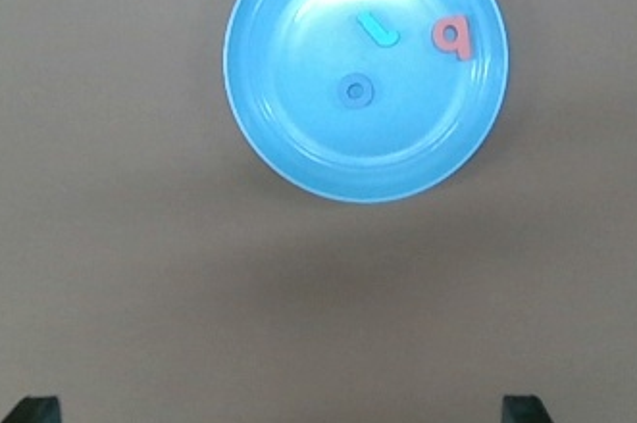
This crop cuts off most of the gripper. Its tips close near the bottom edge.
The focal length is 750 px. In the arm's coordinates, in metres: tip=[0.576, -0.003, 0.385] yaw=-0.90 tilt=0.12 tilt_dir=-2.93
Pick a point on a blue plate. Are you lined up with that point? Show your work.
Blue plate: pixel (287, 124)
Spot straight below the gripper: (346, 111)
Gap right in the picture ≈ -0.042 m
Gap up in the picture ≈ -0.008 m
Picture right, in the arm's axes = (cos(yaw), sin(yaw)) = (cos(-0.90), sin(-0.90)) = (0.622, -0.783)
Picture up, in the arm's axes = (-sin(yaw), cos(yaw)) = (0.783, 0.622)
Move = gap right · picture right + gap up · picture up = -0.042 · (0.622, -0.783) + (-0.008) · (0.783, 0.622) = (-0.032, 0.028) m
New position = tip + move = (0.576, -0.003) + (-0.032, 0.028) = (0.544, 0.025) m
Length of the move = √((-0.032)² + 0.028²) = 0.043 m
Lined up (within 0.02 m)? 0.043 ≥ 0.02, so no
